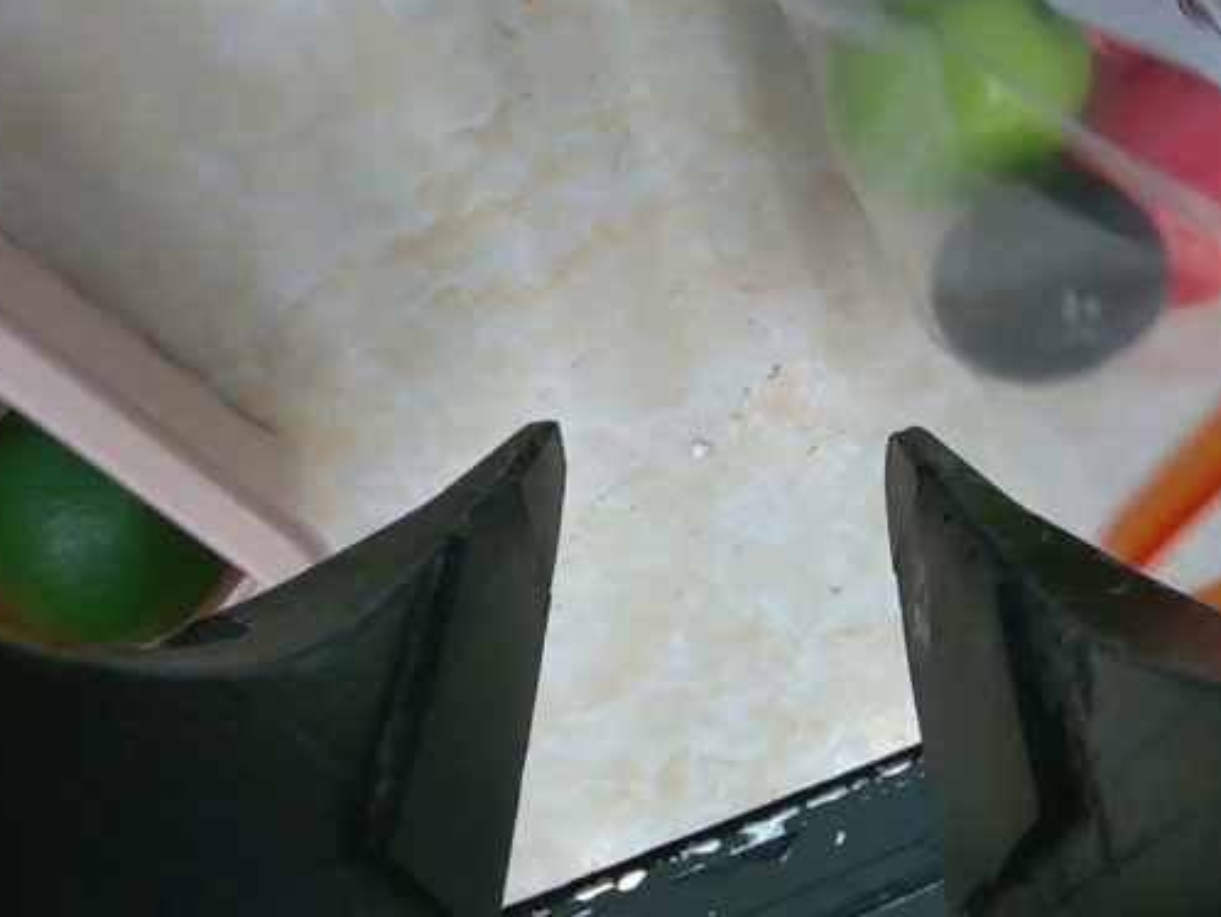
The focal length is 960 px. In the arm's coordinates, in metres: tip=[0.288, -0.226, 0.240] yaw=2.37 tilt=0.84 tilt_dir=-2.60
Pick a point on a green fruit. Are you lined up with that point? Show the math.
Green fruit: pixel (935, 109)
Spot straight below the gripper: (575, 341)
Error right in the image ≈ 0.089 m
Error up in the image ≈ 0.073 m
Image right, in the arm's axes = (cos(yaw), sin(yaw)) = (cos(2.37), sin(2.37)) = (-0.717, 0.697)
Image up, in the arm's axes = (-sin(yaw), cos(yaw)) = (-0.697, -0.717)
Move = error right × image right + error up × image up = 0.089 × (-0.717, 0.697) + 0.073 × (-0.697, -0.717) = (-0.115, 0.010) m
Goal = tip + move = (0.288, -0.226) + (-0.115, 0.010) = (0.173, -0.216) m
Length of the move = √((-0.115)² + 0.010²) = 0.115 m
Lined up (within 0.02 m)? 0.115 ≥ 0.02, so no
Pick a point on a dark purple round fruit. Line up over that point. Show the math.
Dark purple round fruit: pixel (1048, 280)
Spot straight below the gripper: (575, 341)
Error right in the image ≈ 0.118 m
Error up in the image ≈ 0.024 m
Image right, in the arm's axes = (cos(yaw), sin(yaw)) = (cos(2.37), sin(2.37)) = (-0.717, 0.697)
Image up, in the arm's axes = (-sin(yaw), cos(yaw)) = (-0.697, -0.717)
Move = error right × image right + error up × image up = 0.118 × (-0.717, 0.697) + 0.024 × (-0.697, -0.717) = (-0.101, 0.065) m
Goal = tip + move = (0.288, -0.226) + (-0.101, 0.065) = (0.187, -0.161) m
Length of the move = √((-0.101)² + 0.065²) = 0.120 m
Already lined up (within 0.02 m)? 0.120 ≥ 0.02, so no
